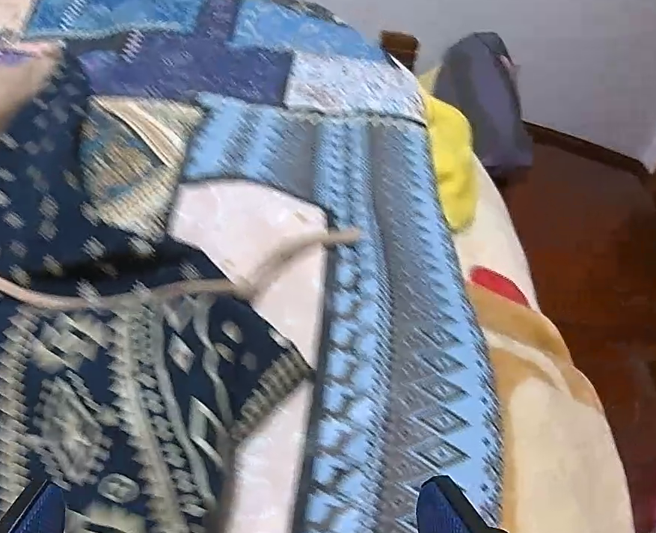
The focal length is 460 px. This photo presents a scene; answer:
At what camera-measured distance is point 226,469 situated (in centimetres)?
15.8

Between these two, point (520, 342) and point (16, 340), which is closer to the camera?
point (16, 340)

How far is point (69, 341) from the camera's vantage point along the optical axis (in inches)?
7.38

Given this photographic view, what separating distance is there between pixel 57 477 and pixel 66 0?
67.0 cm

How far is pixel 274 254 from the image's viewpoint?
23.5cm

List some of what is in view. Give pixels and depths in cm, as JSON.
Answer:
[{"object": "bedspread", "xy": [392, 370], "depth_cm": 20.0}, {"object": "beige drawstring", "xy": [69, 302], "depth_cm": 21.1}]

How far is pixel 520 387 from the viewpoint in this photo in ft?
0.687

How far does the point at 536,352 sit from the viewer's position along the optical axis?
250 millimetres

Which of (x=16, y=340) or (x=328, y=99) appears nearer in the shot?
(x=16, y=340)

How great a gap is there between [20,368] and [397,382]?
17.4 centimetres

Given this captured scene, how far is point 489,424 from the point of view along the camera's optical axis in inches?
7.36

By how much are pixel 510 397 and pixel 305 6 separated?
0.665 metres

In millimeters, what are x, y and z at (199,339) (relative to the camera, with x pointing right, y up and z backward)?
(-54, -30, -186)

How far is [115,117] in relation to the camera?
0.301 m

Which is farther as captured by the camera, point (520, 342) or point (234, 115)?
point (234, 115)

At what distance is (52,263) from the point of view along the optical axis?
0.214 metres

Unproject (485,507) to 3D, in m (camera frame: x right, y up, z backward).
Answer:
(0.070, -0.095, -0.164)

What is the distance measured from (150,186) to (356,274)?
5.60 inches
